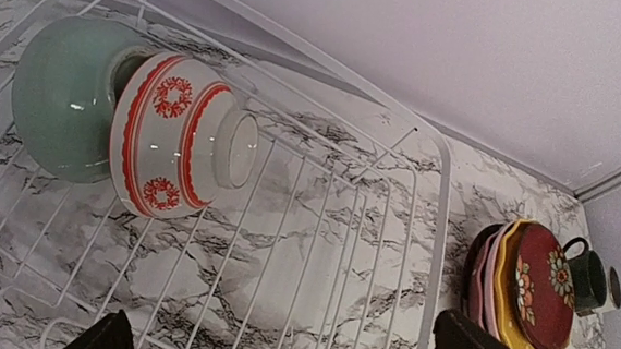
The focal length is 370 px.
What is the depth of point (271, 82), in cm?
38.9
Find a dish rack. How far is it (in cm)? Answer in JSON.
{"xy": [14, 288], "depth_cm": 19.9}
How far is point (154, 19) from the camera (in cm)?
36.1
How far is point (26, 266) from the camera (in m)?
0.21
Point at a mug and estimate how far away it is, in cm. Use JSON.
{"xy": [588, 274], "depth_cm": 37.3}
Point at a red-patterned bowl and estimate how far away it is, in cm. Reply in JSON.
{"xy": [183, 143], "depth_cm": 19.7}
